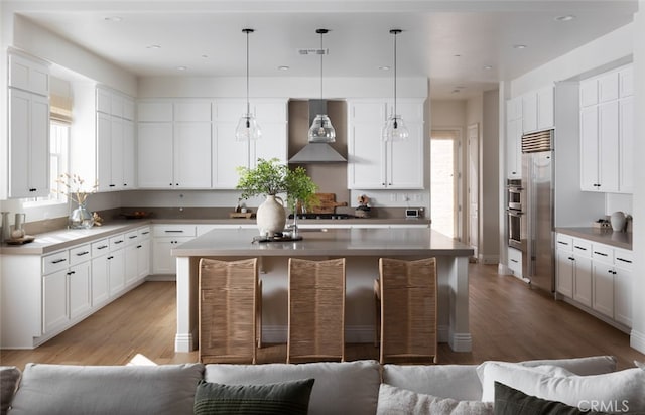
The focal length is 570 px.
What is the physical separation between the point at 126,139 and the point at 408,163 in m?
3.84

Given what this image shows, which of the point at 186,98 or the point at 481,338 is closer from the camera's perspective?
the point at 481,338

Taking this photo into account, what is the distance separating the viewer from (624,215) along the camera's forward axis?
621cm

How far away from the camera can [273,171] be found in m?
4.77

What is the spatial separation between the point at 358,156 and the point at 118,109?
10.6 ft

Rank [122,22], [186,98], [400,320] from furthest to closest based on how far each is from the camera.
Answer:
[186,98] > [122,22] > [400,320]

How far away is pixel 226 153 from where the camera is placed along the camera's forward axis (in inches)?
315

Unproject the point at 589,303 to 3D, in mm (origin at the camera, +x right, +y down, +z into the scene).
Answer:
(2741, 990, 5891)

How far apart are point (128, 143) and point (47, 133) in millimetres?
2267

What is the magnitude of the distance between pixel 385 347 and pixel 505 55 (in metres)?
3.96

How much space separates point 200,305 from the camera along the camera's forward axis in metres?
4.27

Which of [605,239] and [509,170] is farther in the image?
[509,170]

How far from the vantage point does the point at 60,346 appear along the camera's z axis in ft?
16.1

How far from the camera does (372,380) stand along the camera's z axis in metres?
2.11

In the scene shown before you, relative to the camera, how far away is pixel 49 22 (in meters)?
5.12

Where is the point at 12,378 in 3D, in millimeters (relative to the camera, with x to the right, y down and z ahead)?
(-1125, 620, 2080)

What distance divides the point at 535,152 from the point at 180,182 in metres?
4.76

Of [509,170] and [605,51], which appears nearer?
[605,51]

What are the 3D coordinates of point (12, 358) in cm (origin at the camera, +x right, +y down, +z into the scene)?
(-247, 120, 456)

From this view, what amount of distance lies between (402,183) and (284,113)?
1915mm

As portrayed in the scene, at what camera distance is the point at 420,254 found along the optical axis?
446 cm

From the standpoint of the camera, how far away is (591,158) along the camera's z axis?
634 centimetres

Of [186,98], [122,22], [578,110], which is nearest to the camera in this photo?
[122,22]
